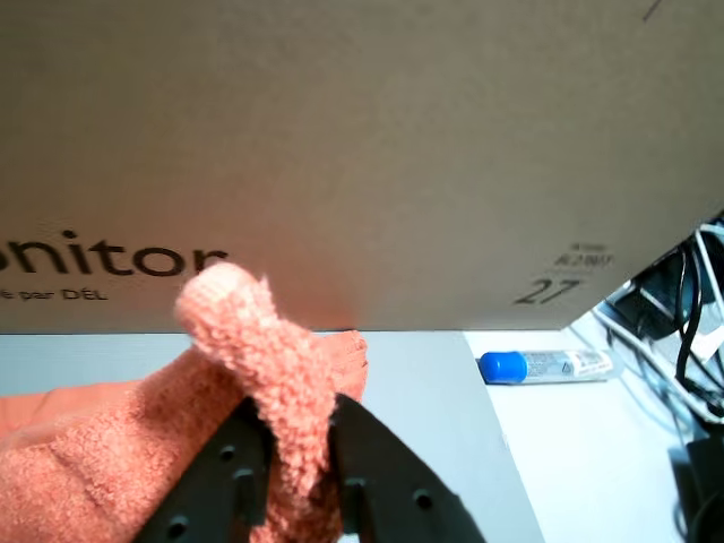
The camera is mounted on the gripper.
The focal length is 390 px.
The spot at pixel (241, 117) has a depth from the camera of 4.0 inches.
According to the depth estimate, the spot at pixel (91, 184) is 4.5 inches from the camera.
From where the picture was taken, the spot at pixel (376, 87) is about 4.0 inches away.
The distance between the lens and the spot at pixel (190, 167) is 4.4 inches.
